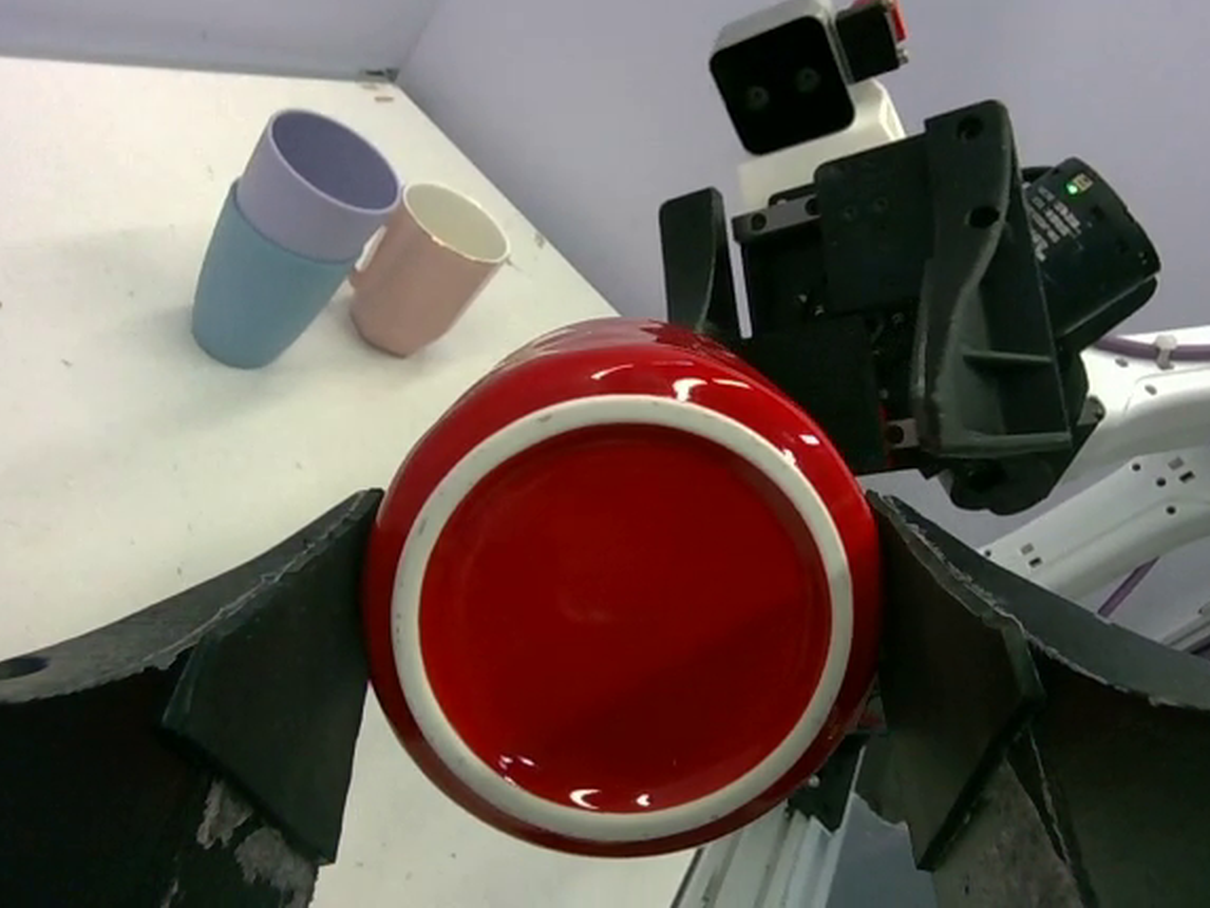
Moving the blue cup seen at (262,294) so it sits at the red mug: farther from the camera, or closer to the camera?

closer

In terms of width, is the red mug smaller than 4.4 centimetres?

no

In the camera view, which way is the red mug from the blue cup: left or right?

right

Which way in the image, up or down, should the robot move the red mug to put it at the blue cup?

up

